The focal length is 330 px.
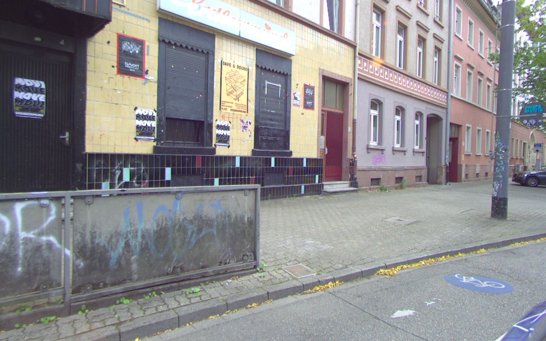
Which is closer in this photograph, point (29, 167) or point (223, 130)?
point (29, 167)

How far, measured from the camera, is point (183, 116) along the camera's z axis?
7.14m

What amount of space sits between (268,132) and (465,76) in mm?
17585

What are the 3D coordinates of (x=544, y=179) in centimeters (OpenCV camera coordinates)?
(1649, 52, 2101)

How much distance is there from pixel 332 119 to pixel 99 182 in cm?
783

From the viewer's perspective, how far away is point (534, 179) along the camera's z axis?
69.6ft

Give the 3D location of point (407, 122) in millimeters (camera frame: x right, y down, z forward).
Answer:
(6050, -2112, 15223)

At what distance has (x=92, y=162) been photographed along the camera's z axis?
5.70 meters

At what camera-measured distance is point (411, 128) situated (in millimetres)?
15539

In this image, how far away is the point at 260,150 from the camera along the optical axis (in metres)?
8.64

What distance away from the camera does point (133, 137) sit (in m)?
6.36

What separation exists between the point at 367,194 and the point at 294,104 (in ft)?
12.9

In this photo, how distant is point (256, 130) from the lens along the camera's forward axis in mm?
8720

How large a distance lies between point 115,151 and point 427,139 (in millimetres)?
15377

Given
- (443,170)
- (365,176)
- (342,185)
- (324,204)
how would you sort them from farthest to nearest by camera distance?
(443,170)
(365,176)
(342,185)
(324,204)

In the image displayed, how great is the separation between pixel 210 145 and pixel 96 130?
248 cm

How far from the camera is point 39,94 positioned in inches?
210

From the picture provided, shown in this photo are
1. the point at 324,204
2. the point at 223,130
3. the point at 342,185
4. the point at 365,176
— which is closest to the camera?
the point at 223,130

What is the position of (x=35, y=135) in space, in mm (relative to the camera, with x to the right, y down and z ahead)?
(-3944, -558, 5335)

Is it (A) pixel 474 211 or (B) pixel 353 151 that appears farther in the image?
(B) pixel 353 151

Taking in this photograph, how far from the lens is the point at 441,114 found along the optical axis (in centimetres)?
1865

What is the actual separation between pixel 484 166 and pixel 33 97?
27.3 meters

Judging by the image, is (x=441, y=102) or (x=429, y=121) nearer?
(x=441, y=102)
